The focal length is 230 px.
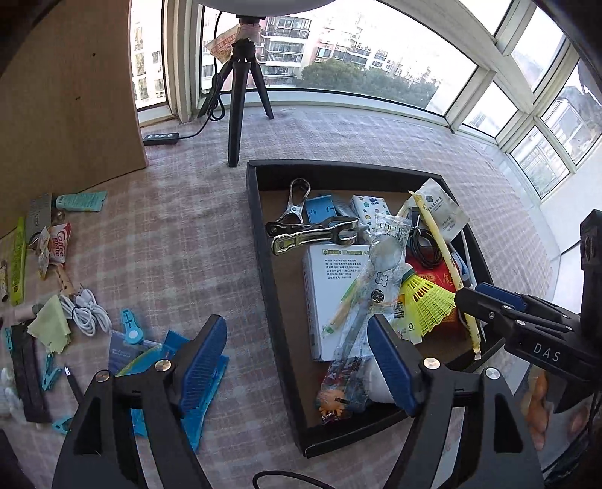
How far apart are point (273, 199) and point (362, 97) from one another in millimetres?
457

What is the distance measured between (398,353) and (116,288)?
0.283 metres

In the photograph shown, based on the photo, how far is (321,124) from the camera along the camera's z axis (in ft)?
1.374

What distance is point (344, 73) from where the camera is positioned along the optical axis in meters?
0.425

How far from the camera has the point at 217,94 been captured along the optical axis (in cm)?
26.7

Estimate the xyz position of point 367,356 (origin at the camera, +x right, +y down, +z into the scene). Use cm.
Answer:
(6.8, 9.8, 20.1)

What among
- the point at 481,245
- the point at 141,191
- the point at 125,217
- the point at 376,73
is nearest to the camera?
the point at 125,217

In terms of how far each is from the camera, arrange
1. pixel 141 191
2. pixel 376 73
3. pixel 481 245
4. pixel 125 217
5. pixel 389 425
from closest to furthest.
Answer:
1. pixel 389 425
2. pixel 125 217
3. pixel 141 191
4. pixel 481 245
5. pixel 376 73

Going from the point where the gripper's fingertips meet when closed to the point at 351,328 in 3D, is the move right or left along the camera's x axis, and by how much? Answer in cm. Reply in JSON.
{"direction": "right", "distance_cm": 5.2}

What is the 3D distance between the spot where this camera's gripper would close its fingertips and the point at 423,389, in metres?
0.083

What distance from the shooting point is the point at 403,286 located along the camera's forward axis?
0.223 metres

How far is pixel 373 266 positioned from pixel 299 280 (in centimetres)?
8.4

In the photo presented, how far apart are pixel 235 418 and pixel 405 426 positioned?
0.204 meters

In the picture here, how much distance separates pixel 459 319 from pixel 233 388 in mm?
289

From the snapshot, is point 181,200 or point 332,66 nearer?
point 181,200

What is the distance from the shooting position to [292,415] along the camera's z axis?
161 millimetres

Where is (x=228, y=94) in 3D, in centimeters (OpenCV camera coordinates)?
(-14.2, -33.4, 38.0)

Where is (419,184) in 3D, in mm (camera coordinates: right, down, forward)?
(219, -126, 359)

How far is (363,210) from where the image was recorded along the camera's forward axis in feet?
0.948

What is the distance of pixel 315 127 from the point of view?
0.408 meters

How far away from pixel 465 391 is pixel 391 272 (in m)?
0.178

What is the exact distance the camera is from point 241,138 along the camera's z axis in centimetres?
35.2

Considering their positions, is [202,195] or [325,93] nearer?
[202,195]

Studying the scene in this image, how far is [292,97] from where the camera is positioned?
427 millimetres

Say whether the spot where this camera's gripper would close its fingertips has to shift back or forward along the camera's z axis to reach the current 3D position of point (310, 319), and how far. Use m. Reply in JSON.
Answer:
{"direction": "forward", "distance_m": 0.092}

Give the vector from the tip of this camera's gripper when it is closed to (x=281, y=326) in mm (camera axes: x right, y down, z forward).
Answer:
(-13, 26, 60)

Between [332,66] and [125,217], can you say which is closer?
[125,217]
